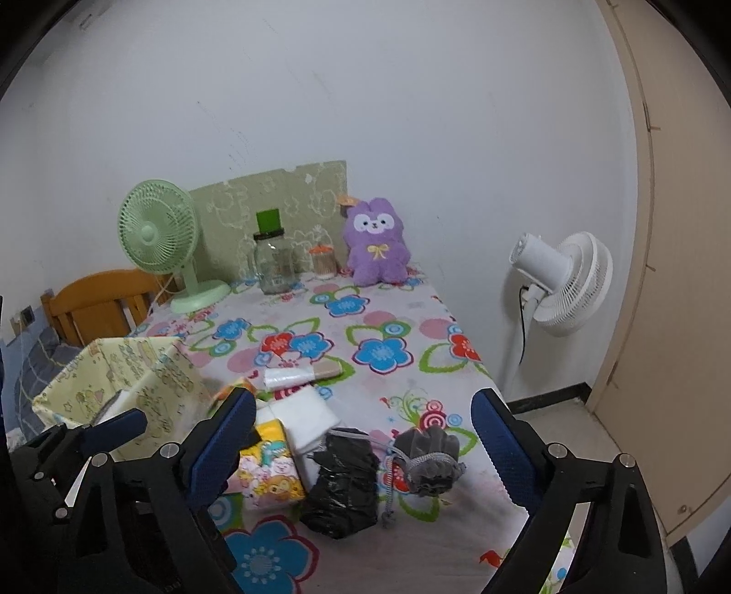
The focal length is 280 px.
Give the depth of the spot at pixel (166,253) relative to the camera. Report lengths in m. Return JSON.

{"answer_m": 0.48}

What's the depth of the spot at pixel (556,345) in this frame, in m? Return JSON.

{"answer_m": 0.89}

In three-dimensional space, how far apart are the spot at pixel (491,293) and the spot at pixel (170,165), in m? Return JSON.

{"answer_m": 1.02}

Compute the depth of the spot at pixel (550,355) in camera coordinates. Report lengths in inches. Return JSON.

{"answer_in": 36}

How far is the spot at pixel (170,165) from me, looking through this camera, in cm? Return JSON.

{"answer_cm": 57}

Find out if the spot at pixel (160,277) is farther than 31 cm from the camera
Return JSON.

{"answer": true}

